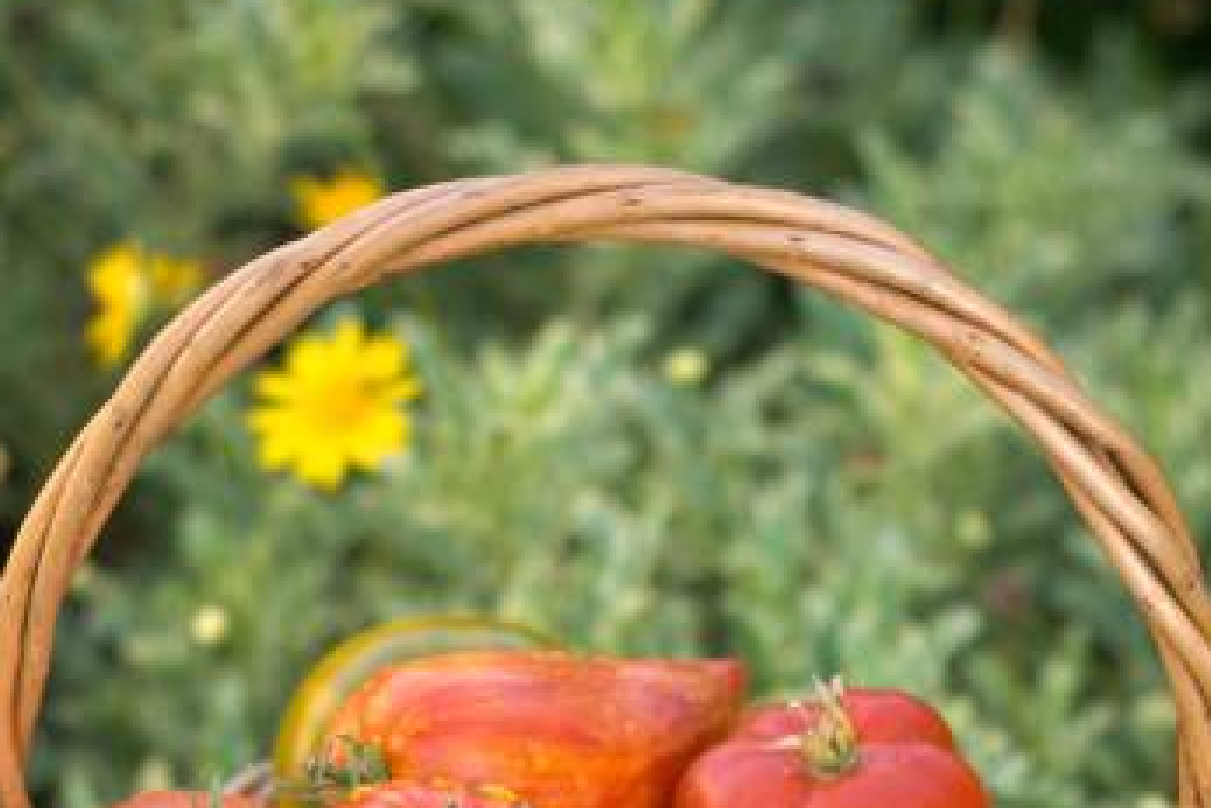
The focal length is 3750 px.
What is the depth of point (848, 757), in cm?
86.6
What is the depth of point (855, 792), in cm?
85.7
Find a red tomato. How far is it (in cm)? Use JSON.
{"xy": [551, 732], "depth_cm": 88.5}
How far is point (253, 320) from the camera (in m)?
0.82
